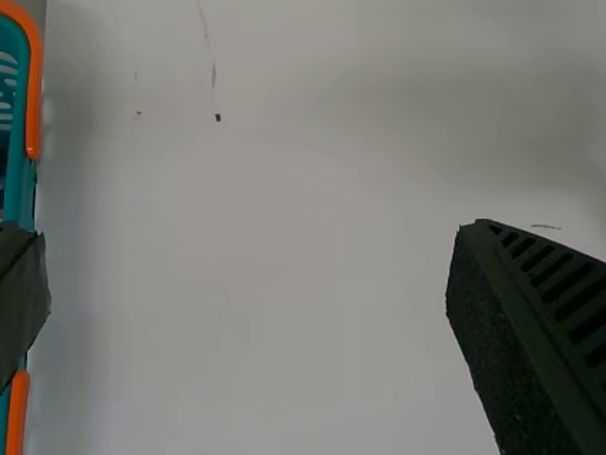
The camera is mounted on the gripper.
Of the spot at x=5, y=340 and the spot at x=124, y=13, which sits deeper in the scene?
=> The spot at x=124, y=13 is further.
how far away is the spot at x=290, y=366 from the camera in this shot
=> 37.6 cm or so.
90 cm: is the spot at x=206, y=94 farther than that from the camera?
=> nope
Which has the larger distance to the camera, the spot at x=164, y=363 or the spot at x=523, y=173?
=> The spot at x=523, y=173 is the more distant one.
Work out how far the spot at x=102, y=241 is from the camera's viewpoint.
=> The camera is 37.9 cm from the spot at x=102, y=241.
